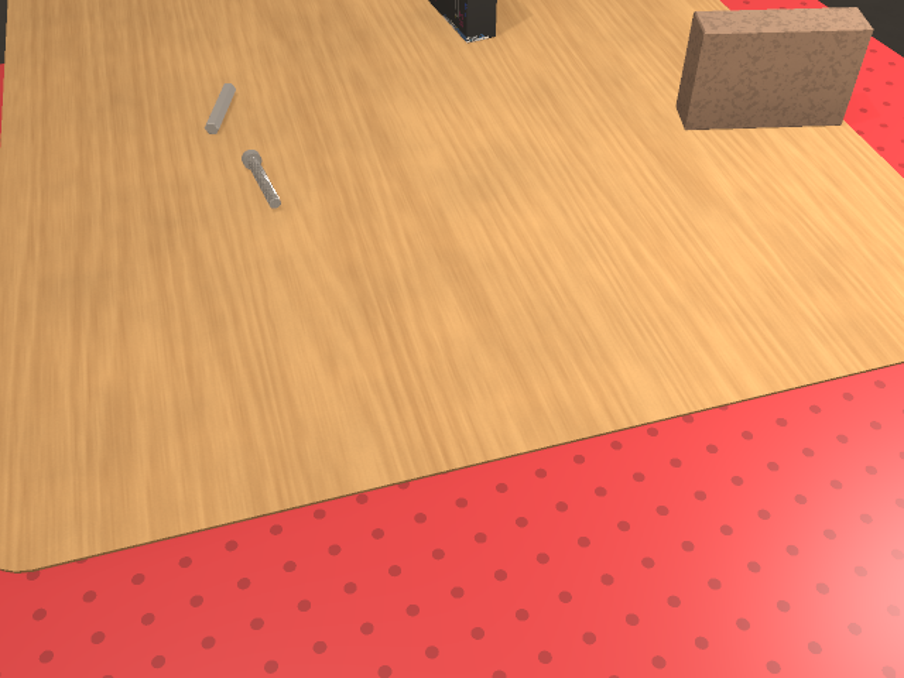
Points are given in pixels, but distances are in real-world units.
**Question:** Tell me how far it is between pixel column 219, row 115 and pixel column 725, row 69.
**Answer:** around 261 millimetres

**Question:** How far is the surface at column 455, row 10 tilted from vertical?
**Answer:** around 0 deg

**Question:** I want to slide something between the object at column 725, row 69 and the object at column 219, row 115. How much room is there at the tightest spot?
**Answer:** around 241 millimetres

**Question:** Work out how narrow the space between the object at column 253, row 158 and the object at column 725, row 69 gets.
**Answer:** around 215 millimetres

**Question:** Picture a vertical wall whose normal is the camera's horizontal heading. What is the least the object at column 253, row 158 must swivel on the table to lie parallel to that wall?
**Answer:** around 65 deg

